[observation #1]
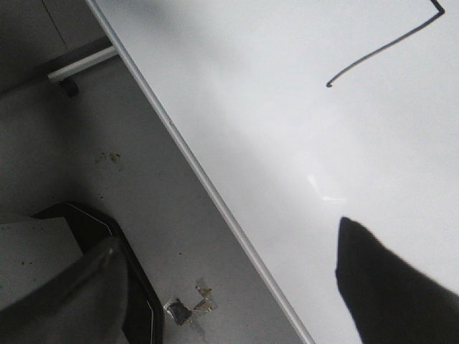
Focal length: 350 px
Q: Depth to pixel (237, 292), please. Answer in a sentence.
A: The camera is 111.8 centimeters from pixel (237, 292).
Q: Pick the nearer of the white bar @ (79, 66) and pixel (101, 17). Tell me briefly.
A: Closer: pixel (101, 17)
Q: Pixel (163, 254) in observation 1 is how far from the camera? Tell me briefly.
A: Somewhere near 113.4 centimeters.
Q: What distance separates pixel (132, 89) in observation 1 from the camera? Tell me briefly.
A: Roughly 130.6 centimeters.
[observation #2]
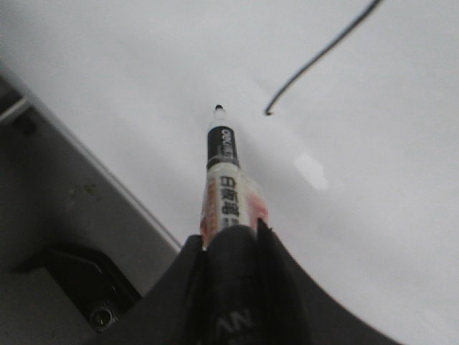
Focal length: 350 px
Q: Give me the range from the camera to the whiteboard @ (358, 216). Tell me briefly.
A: Around 24.0 centimeters.
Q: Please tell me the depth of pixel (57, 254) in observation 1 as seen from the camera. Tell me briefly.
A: 79.7 centimeters.
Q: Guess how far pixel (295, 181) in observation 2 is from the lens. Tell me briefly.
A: 26.1 centimeters, roughly.
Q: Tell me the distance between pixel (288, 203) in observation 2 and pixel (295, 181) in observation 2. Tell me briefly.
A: About 2.2 centimeters, straight-line.
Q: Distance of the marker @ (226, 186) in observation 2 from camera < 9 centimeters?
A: no
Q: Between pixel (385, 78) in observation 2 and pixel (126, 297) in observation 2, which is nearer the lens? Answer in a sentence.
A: That would be pixel (385, 78) in observation 2.
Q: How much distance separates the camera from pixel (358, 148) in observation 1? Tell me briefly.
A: Roughly 33.4 centimeters.
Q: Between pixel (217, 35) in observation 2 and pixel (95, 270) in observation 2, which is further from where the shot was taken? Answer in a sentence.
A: It's pixel (95, 270) in observation 2.
